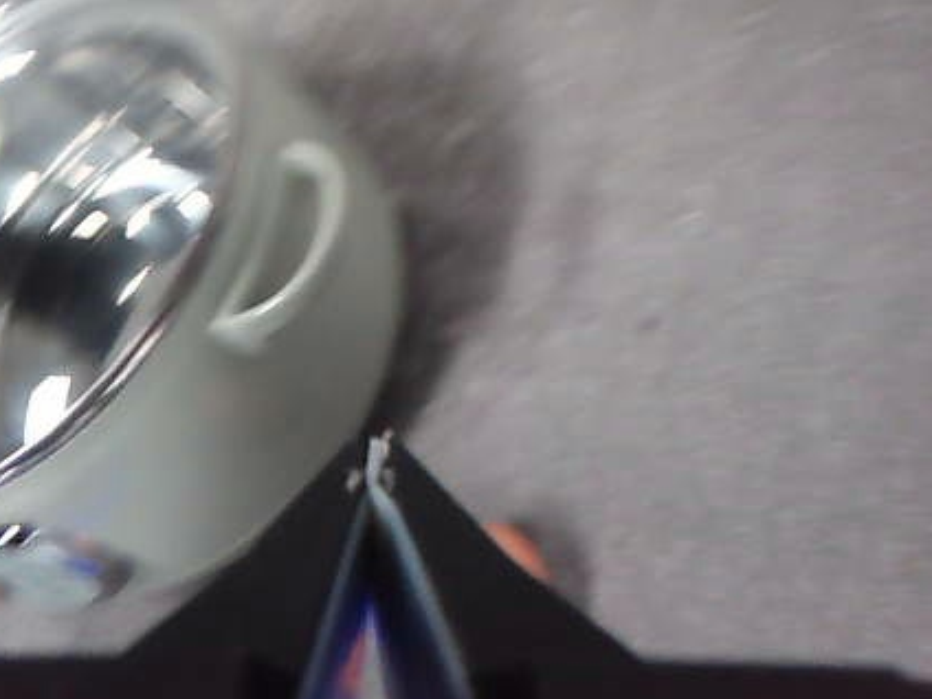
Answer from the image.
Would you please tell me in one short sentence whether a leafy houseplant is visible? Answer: No, there is no leafy houseplant visible in the photo.
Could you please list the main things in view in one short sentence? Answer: I can see a pale pot with a shiny top, part of an orange object, a bluish-white item at the lower left, and a dark gripper over a grey surface.
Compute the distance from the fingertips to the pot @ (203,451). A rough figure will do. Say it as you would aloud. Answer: Twenty-two centimetres
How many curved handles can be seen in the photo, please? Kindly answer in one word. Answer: One
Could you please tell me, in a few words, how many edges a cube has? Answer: Twelve edges
